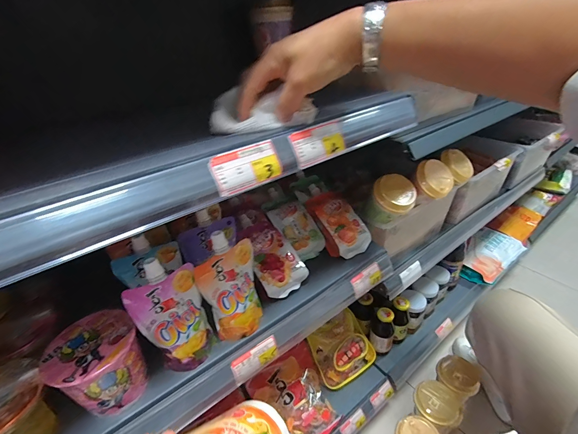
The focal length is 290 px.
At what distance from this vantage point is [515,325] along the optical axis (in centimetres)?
52.4

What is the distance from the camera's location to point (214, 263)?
37.9 cm

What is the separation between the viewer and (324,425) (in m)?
0.668

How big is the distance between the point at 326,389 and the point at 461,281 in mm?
640

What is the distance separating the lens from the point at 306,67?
27.9 cm

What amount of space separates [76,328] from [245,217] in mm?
295

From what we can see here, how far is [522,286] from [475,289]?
49.3 cm

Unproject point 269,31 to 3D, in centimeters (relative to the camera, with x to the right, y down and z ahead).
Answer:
(-3.3, -31.9, 50.6)

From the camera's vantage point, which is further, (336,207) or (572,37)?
(336,207)

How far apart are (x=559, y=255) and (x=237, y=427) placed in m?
1.577

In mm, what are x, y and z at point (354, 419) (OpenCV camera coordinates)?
(156, 484, 705)

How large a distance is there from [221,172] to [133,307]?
0.643 feet

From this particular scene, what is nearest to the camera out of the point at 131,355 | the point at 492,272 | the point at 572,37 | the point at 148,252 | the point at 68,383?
the point at 572,37

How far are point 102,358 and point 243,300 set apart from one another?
170 millimetres

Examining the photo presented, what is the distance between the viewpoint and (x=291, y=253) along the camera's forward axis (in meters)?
0.515

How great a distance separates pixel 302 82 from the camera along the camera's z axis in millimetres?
291

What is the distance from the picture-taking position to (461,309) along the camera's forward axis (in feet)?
3.099

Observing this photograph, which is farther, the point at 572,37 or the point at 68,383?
the point at 68,383

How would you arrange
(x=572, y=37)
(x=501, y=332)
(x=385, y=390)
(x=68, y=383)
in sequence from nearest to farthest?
1. (x=572, y=37)
2. (x=68, y=383)
3. (x=501, y=332)
4. (x=385, y=390)

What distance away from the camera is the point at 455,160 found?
2.131 feet

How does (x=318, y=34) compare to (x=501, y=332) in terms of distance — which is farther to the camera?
(x=501, y=332)

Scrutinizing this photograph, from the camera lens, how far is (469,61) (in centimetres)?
25.5

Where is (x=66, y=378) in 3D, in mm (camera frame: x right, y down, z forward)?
(-233, 168, 307)
